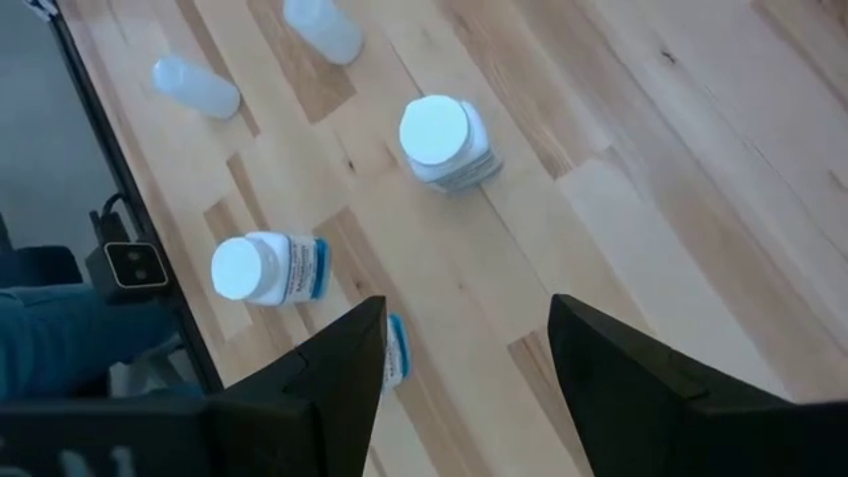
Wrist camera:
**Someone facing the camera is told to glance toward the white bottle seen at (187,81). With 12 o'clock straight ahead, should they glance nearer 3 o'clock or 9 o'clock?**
3 o'clock

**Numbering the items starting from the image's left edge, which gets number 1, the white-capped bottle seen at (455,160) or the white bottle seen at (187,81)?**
The white bottle

